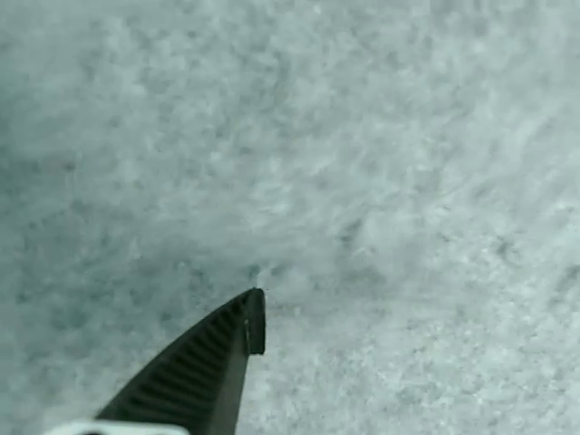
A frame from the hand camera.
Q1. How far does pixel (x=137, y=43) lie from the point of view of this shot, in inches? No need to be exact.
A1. 5 inches.

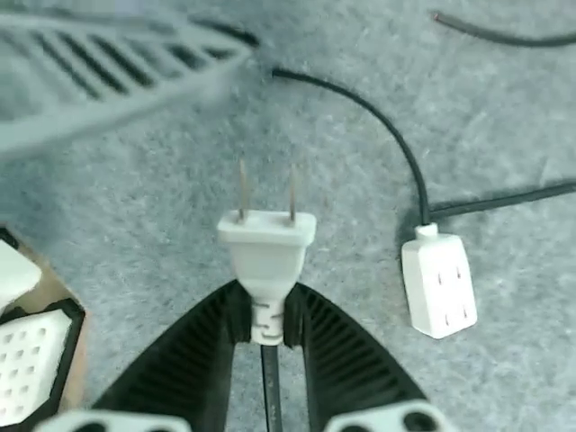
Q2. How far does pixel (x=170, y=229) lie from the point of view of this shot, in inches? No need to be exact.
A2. 9 inches.

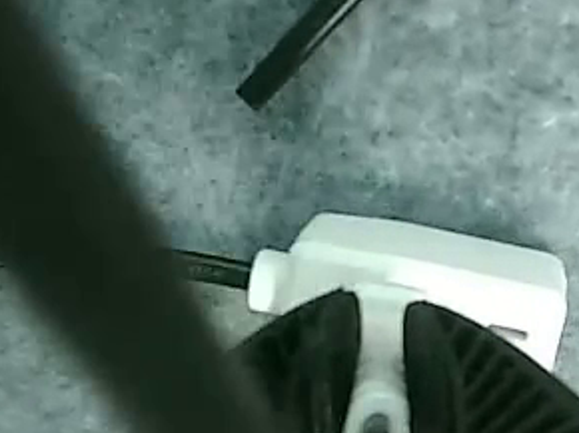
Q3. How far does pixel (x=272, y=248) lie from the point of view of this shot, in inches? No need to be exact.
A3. 7 inches.

